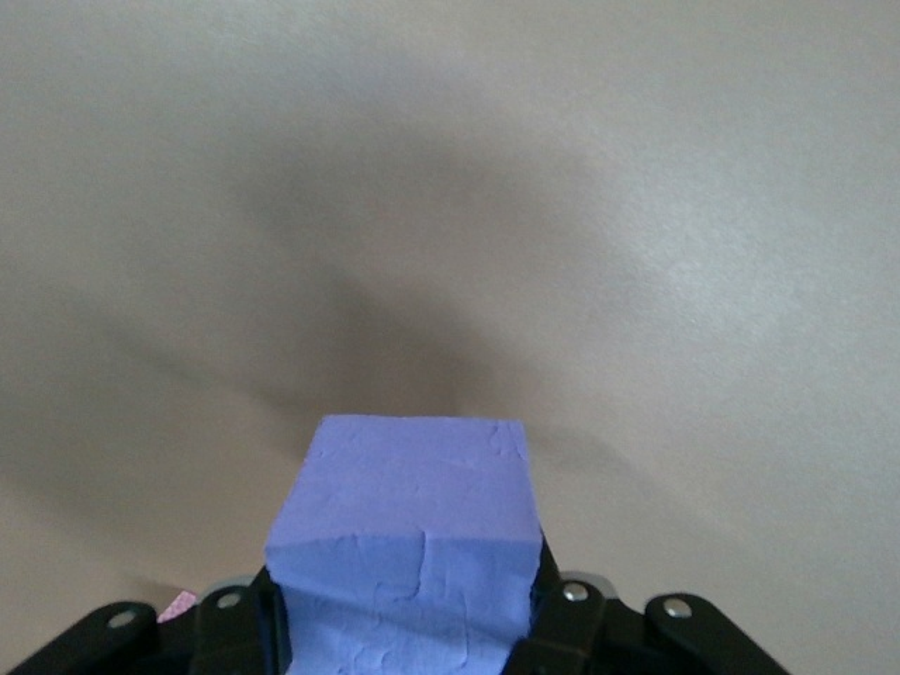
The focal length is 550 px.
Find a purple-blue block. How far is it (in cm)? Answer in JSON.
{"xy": [404, 544], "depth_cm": 11.5}
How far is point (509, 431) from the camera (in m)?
0.16
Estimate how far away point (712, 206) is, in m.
0.19
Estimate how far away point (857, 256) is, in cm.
18.8
